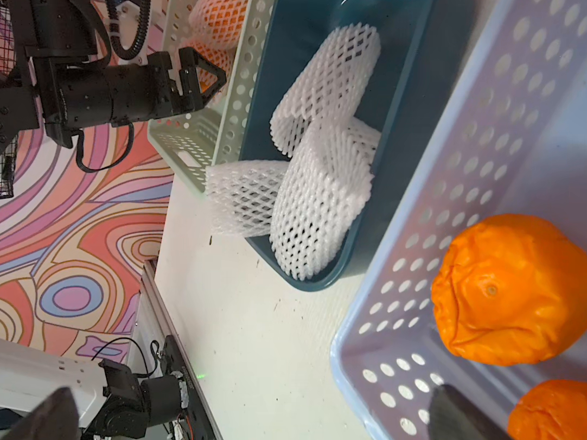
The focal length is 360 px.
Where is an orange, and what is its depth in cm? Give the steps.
Location: (518, 286)
Endpoints: (485, 363), (547, 221)
Size in the image = √((547 - 485)² + (363 - 221)²) = 155 px
True size ≈ 7.0 cm
Distance = focal length · true size / size in the image = 360 · 7.0 / 155 = 16.3 cm
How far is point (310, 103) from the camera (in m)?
0.265
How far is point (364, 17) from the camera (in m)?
0.323
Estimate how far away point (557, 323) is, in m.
0.157
